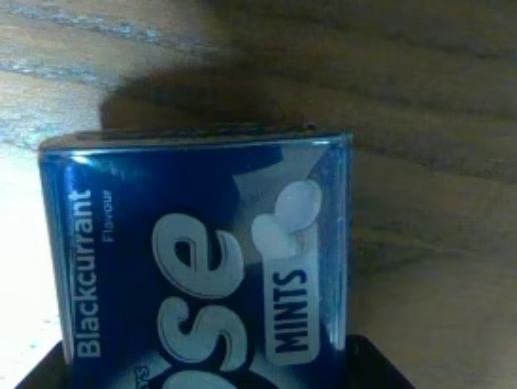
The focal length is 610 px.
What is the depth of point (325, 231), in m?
0.075
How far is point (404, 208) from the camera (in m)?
0.099
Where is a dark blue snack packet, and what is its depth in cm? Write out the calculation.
Location: (199, 216)
Edges: (63, 316), (344, 316)
Apparent span = 344 - 63 = 281 px
Real span ≈ 3.5 cm
Distance from the camera = focal length * real span / apparent span = 610 * 3.5 / 281 = 7.6 cm
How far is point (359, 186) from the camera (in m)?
0.099
